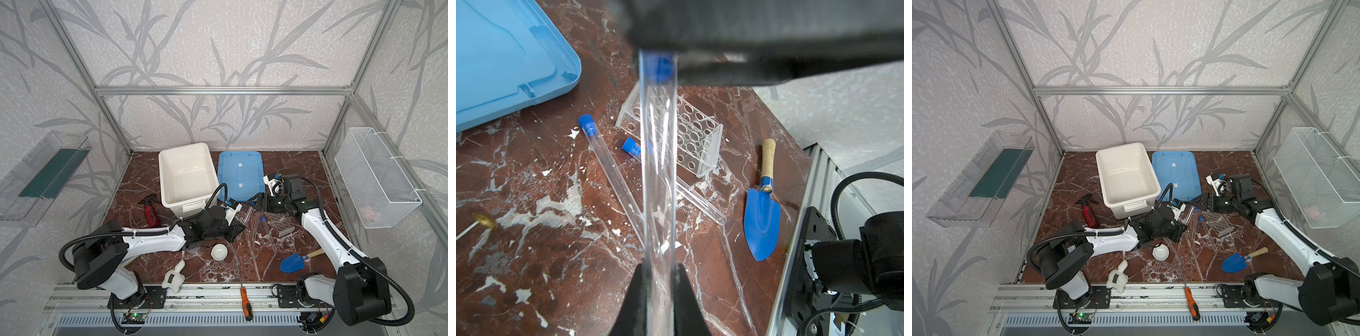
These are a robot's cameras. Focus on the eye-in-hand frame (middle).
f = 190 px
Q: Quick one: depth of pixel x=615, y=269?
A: Looks like 6.8 in.
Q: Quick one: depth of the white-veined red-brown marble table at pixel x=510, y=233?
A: Looks like 5.5 in.
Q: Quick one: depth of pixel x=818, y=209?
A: Looks like 16.0 in.
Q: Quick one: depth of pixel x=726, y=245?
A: Looks like 10.0 in.
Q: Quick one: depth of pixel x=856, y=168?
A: Looks like 20.3 in.
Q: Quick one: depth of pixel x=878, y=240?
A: Looks like 9.5 in.
